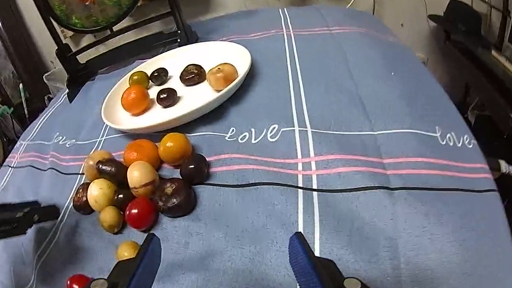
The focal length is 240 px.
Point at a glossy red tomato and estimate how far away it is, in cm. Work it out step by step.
Pixel: (141, 213)
Endpoints: (133, 228), (148, 198)
Apparent size = √((148 - 133)² + (228 - 198)²) = 34 px
Actual size ≈ 3.2 cm
Distance = focal length · actual size / apparent size = 240 · 3.2 / 34 = 22.6 cm
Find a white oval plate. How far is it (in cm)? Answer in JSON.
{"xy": [217, 52], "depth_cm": 39.8}
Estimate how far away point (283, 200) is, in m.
0.21
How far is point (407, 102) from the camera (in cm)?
22.8
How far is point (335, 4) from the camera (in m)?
0.81
